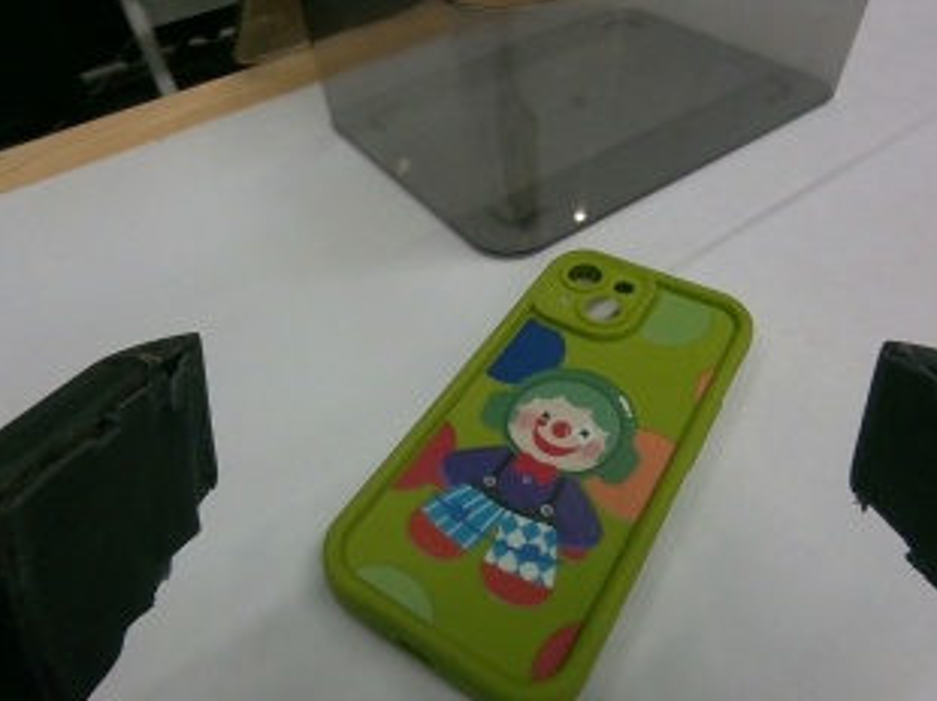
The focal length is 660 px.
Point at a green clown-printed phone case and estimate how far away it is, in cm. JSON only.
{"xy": [491, 539], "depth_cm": 17.3}
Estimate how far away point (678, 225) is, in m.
0.275
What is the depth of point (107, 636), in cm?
6.7
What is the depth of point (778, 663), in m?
0.159
